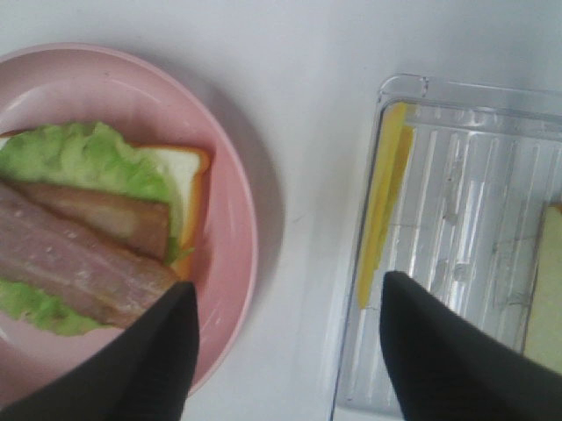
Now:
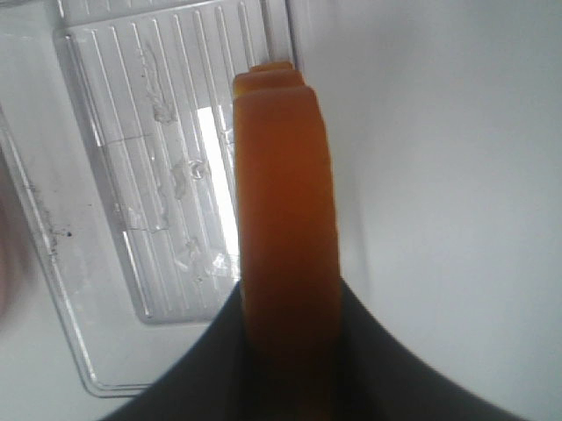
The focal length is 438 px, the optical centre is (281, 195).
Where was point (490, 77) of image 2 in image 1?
out of view
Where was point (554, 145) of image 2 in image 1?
out of view
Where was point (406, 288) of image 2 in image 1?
out of view
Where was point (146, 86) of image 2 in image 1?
[443, 187]
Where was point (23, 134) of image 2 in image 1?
[310, 195]
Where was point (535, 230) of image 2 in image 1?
out of view
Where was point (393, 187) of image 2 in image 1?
out of view
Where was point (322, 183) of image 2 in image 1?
moved
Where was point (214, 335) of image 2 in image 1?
on the gripper
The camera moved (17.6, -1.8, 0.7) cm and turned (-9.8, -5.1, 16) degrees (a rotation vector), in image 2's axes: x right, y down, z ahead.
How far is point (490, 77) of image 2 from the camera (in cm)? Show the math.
Match in image 1: out of view, so can't triangulate
Depth by eye: about 21.0 cm
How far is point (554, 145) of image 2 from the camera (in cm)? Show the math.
Match in image 1: out of view, so can't triangulate
Depth by eye: about 21.6 cm
